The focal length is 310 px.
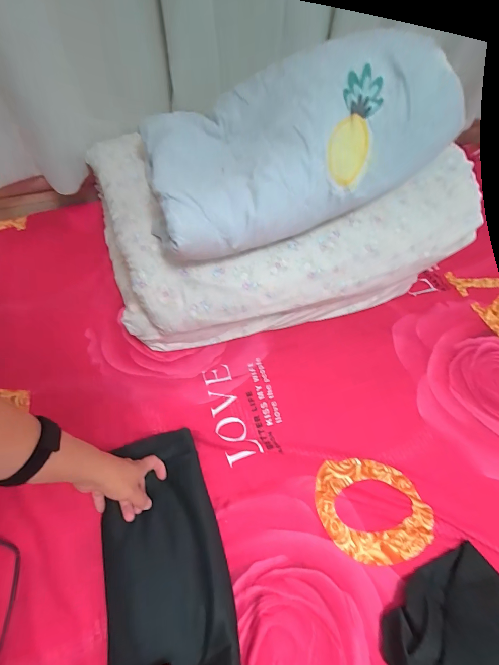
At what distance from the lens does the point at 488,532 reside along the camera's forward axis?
0.499m

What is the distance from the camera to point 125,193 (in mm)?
581

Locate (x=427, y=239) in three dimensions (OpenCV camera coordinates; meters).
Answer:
(0.318, -0.166, 0.555)

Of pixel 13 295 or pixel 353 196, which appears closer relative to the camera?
pixel 353 196

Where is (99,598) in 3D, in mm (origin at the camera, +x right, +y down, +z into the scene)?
(-208, 368, 430)

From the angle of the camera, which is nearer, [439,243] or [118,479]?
[118,479]

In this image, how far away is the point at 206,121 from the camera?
558 millimetres

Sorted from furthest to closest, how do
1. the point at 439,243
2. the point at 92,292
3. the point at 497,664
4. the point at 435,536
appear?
the point at 92,292
the point at 439,243
the point at 435,536
the point at 497,664

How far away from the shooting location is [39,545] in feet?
1.471

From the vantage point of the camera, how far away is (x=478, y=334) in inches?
27.27

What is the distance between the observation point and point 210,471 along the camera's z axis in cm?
52.6

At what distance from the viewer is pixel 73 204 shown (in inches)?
32.41

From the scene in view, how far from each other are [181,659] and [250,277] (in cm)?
53.6

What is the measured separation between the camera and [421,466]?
0.559m

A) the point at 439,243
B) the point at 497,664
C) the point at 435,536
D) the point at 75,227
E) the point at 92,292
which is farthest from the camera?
the point at 75,227

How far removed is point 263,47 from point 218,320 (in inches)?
23.83

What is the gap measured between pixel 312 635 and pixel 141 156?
2.644 ft

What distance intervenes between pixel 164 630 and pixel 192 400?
1.048ft

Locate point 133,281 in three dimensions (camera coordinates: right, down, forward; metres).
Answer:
(-0.192, -0.084, 0.513)

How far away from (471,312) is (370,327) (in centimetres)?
25.5

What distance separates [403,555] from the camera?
0.479m

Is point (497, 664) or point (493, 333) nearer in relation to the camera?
point (497, 664)

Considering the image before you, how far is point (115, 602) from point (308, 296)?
1.777 feet
